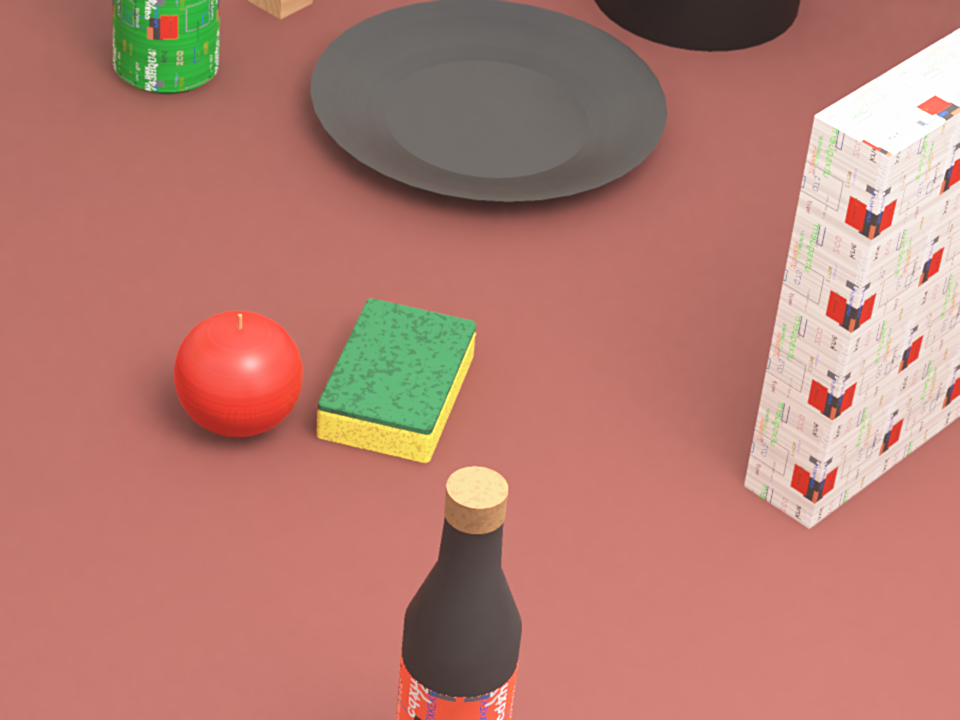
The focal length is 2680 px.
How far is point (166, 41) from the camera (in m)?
1.904
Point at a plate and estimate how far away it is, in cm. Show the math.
Pixel: (488, 100)
Endpoints: (311, 90), (666, 109)
Apparent size = √((666 − 311)² + (109 − 90)²) = 356 px
Physical size ≈ 25.6 cm
Depth = focal length × physical size ÷ apparent size = 2680 × 25.6 ÷ 356 = 192.7 cm
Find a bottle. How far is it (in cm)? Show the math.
Pixel: (463, 614)
Endpoints: (417, 591), (513, 599)
Apparent size = √((513 − 417)² + (599 − 591)²) = 96 px
Physical size ≈ 4.8 cm
Depth = focal length × physical size ÷ apparent size = 2680 × 4.8 ÷ 96 = 134.0 cm
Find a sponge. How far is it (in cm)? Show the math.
Pixel: (396, 380)
Endpoints: (336, 365), (457, 393)
Apparent size = √((457 − 336)² + (393 − 365)²) = 124 px
Physical size ≈ 7.8 cm
Depth = focal length × physical size ÷ apparent size = 2680 × 7.8 ÷ 124 = 168.6 cm
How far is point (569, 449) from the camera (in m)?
1.675
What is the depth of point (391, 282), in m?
1.791
